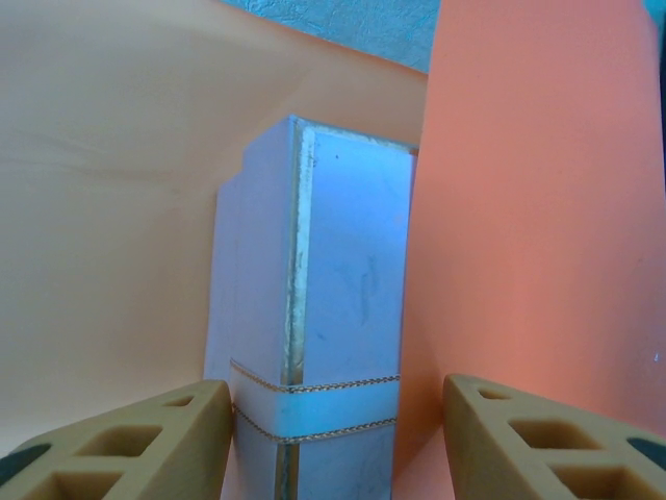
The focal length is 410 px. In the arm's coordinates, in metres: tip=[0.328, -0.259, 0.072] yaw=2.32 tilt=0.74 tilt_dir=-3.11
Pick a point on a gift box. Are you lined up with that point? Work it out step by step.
Gift box: at (310, 244)
Spot straight below the gripper: (332, 395)
Offset right in the image ≈ -0.014 m
Offset up in the image ≈ 0.033 m
Image right, in the arm's axes = (cos(yaw), sin(yaw)) = (cos(2.32), sin(2.32)) = (-0.681, 0.732)
Image up, in the arm's axes = (-sin(yaw), cos(yaw)) = (-0.732, -0.681)
Move = offset right · image right + offset up · image up = -0.014 · (-0.681, 0.732) + 0.033 · (-0.732, -0.681) = (-0.015, -0.033) m
Goal = tip + move = (0.328, -0.259) + (-0.015, -0.033) = (0.313, -0.292) m
Length of the move = √((-0.015)² + (-0.033)²) = 0.036 m
Lined up (within 0.02 m)? 0.036 ≥ 0.02, so no
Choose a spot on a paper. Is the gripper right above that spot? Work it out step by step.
Paper: at (135, 103)
Spot straight below the gripper: (332, 395)
Offset right in the image ≈ -0.040 m
Offset up in the image ≈ 0.081 m
Image right, in the arm's axes = (cos(yaw), sin(yaw)) = (cos(2.32), sin(2.32)) = (-0.681, 0.732)
Image up, in the arm's axes = (-sin(yaw), cos(yaw)) = (-0.732, -0.681)
Move = offset right · image right + offset up · image up = -0.040 · (-0.681, 0.732) + 0.081 · (-0.732, -0.681) = (-0.032, -0.084) m
Goal = tip + move = (0.328, -0.259) + (-0.032, -0.084) = (0.296, -0.343) m
Length of the move = √((-0.032)² + (-0.084)²) = 0.090 m
Lined up (within 0.02 m)? 0.090 ≥ 0.02, so no
